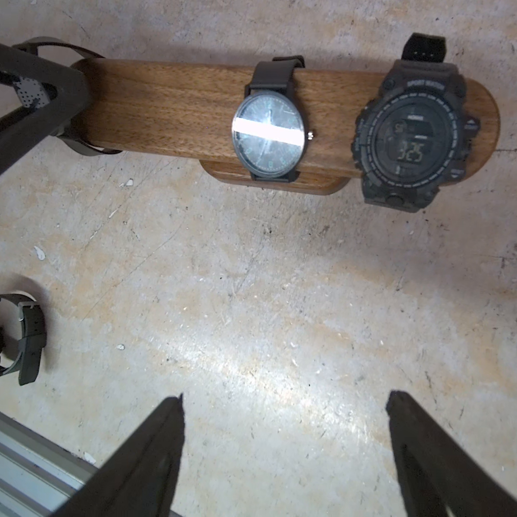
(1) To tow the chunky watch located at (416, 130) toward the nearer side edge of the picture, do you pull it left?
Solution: No
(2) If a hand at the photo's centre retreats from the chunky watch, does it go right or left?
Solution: Left
